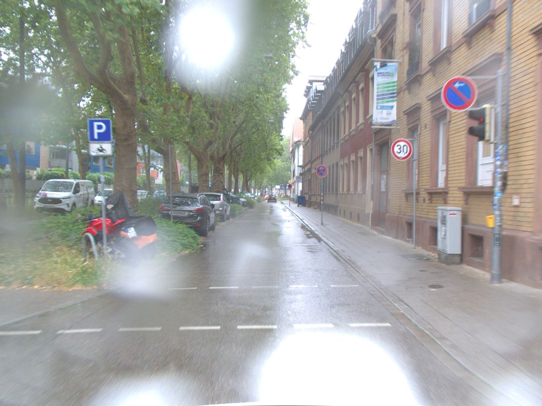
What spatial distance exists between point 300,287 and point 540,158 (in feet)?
14.7

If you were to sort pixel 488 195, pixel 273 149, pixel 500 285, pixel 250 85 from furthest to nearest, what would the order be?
pixel 273 149
pixel 250 85
pixel 488 195
pixel 500 285

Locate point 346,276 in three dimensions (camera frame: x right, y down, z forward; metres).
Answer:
(1.53, 1.41, 11.02)

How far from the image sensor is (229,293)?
9.24m

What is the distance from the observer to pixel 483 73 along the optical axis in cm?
1127

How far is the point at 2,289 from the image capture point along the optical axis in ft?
30.6

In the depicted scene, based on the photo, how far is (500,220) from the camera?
10182mm

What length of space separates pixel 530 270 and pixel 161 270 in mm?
7205

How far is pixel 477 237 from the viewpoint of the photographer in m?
11.7

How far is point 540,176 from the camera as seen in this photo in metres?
8.67

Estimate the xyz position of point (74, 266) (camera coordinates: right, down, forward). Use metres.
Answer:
(-3.62, 1.12, 10.15)

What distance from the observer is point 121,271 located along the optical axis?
10672 mm

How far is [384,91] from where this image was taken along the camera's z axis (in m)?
18.5

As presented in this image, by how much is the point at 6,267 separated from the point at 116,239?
2.40 m

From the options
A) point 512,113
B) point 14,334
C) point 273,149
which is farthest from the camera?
point 273,149

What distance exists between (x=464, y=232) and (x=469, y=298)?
416 centimetres

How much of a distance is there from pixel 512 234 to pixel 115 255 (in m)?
7.73

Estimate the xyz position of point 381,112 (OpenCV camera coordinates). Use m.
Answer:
(3.74, -2.94, 18.49)

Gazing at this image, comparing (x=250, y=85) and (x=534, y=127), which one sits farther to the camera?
(x=250, y=85)

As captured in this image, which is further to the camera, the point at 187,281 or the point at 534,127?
the point at 187,281

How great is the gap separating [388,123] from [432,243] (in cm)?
520

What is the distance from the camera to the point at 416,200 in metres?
15.4
